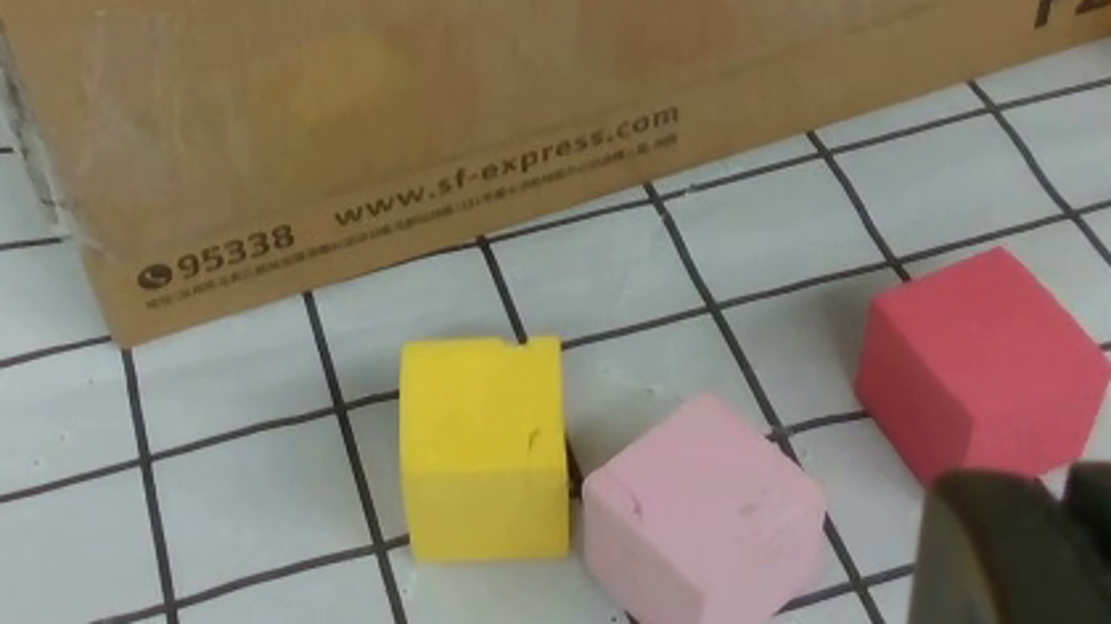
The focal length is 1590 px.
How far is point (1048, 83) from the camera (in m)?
0.46
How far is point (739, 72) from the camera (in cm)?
41.6
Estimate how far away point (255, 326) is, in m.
0.42
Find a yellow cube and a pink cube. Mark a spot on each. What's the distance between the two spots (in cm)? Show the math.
Yellow cube: at (482, 445), depth ≈ 34.3 cm
Pink cube: at (699, 532), depth ≈ 32.4 cm
Difference in the image plane ≈ 4.5 cm
Depth difference = 34.3 - 32.4 = 1.9 cm
Distance = sqrt(difference in the image plane^2 + depth difference^2) = sqrt(4.5^2 + 1.9^2) = 4.9 cm
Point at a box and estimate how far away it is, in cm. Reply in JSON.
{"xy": [324, 30], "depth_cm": 35.3}
